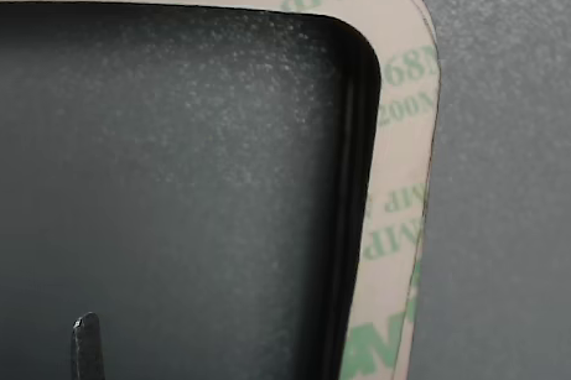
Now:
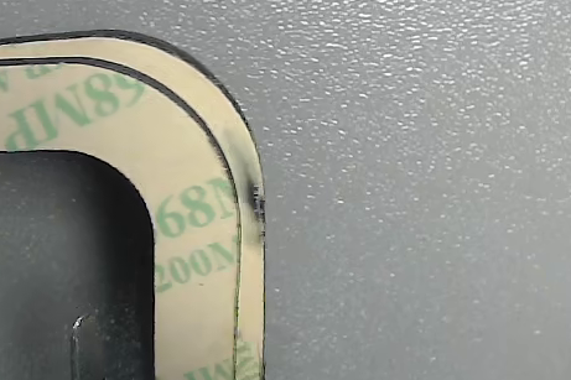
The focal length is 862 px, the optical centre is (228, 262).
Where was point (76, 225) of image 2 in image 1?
[273, 97]
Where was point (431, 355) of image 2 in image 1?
[528, 221]
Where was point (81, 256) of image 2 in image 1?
[274, 122]
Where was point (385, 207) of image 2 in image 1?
[501, 100]
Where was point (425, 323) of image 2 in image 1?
[525, 194]
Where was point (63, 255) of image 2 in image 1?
[260, 121]
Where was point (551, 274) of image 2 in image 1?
out of view
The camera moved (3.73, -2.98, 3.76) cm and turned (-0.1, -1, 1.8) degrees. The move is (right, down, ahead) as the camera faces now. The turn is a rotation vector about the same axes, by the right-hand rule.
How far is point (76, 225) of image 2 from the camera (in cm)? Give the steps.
Same point in image 1: (273, 97)
Lens distortion: small
Corrected for the turn = (273, 97) rotated by (0.1, 1, -1.8) degrees = (283, 94)
Parallax in x = 283 - 76 = 207 px
Pixels from centre = 283 - 228 = 55 px
Depth = (focal length · move right - pixels from centre · move ahead) / parallax = (862 · 3.73 - 55 · 3.76) / 207 = (3215.26 - 206.8) / 207 = 3008.46 / 207 = 14.5 cm
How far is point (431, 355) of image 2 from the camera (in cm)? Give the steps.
Same point in image 1: (528, 221)
Lens distortion: too large to triangulate
Depth by eye ≈ 15.4 cm
